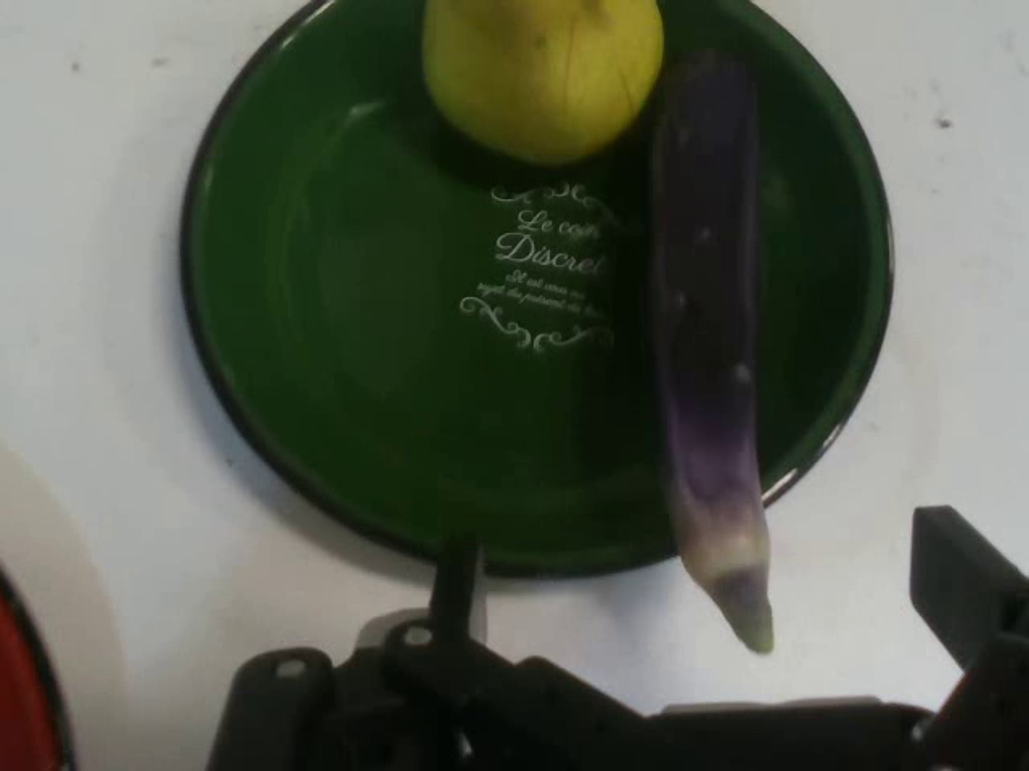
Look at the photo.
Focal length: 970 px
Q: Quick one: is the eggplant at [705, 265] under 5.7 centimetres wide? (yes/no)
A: yes
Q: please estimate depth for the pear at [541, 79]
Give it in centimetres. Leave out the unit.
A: 30.2
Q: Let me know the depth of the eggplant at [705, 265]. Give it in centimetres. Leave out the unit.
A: 28.6
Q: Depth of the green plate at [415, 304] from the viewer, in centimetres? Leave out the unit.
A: 32.8
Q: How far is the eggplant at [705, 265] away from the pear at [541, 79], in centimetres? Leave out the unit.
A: 7.8
